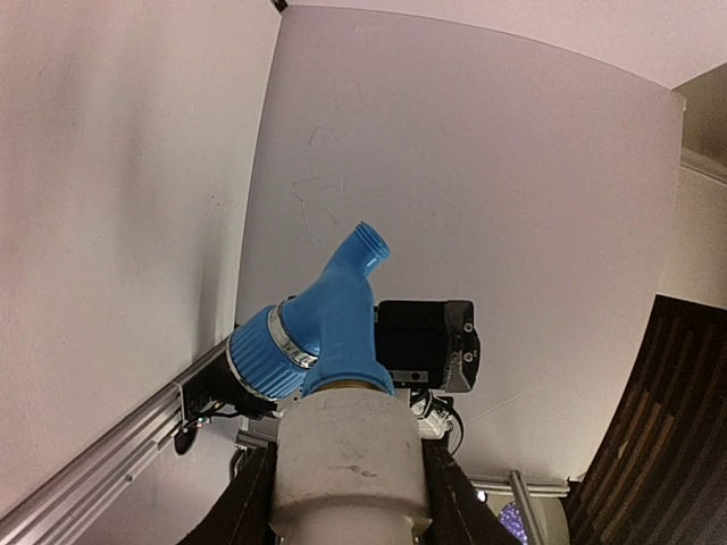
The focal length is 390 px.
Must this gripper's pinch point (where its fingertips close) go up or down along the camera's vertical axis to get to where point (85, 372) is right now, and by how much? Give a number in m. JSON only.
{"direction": "down", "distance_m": 0.073}

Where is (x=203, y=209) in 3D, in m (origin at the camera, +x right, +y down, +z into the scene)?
(-0.247, -0.093, 0.602)

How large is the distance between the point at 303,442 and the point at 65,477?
0.446m

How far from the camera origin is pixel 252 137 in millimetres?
731

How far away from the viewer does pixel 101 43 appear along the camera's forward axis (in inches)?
11.34

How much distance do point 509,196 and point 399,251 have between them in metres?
0.257

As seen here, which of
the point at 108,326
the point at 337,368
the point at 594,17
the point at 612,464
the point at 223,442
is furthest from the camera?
the point at 612,464

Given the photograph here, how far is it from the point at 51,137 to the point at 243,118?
44.0cm

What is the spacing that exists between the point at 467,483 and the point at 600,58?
933 millimetres

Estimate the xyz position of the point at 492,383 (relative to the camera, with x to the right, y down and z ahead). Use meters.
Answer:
(0.314, 0.266, 0.813)

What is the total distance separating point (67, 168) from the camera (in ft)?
0.969

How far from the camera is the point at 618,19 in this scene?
484mm

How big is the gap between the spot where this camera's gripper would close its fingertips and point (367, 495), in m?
0.026

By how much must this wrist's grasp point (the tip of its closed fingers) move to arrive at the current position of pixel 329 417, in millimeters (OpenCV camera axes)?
(-6, -16, -7)

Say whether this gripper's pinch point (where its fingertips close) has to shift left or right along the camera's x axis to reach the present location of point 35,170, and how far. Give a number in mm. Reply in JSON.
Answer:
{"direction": "left", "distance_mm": 283}

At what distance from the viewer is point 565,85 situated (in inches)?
26.96

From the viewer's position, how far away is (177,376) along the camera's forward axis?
0.598 m

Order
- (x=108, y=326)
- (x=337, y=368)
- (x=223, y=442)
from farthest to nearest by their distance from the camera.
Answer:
(x=223, y=442) → (x=108, y=326) → (x=337, y=368)

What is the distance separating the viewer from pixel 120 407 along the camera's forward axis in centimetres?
43.8

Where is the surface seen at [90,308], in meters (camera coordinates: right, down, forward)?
(-0.296, 0.048, 0.364)

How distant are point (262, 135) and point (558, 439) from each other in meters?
1.012

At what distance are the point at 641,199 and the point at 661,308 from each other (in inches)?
68.41

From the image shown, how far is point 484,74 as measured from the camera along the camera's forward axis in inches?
27.84

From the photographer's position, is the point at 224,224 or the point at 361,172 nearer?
the point at 224,224

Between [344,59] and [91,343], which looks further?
[344,59]

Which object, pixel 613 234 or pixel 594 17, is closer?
pixel 594 17

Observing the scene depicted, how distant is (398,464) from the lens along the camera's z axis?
7.7cm
